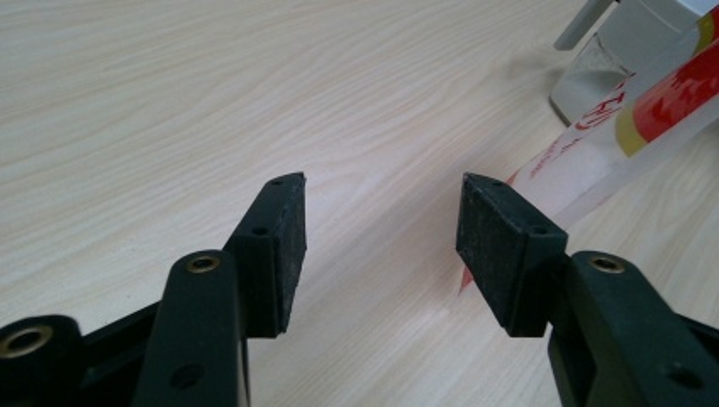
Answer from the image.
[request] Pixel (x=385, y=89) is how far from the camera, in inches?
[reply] 12.2 inches
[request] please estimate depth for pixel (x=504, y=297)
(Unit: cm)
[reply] 8.7 centimetres
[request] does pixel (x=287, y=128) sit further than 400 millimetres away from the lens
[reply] nope
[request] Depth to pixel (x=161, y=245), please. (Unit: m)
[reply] 0.203 metres
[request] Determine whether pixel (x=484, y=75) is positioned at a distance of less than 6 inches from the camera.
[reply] nope
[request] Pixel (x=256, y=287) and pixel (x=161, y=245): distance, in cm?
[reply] 15.0 centimetres
